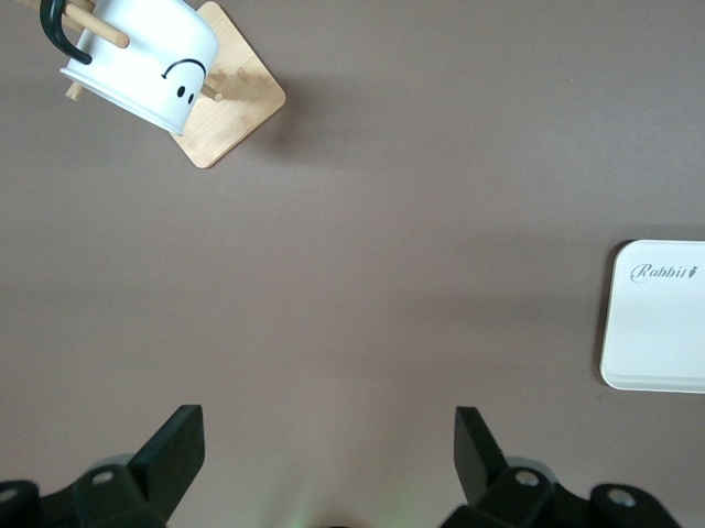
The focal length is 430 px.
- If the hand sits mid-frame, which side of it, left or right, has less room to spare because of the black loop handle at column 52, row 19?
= left
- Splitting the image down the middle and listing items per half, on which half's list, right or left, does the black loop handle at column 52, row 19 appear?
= left
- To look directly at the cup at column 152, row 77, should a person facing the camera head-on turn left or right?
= right
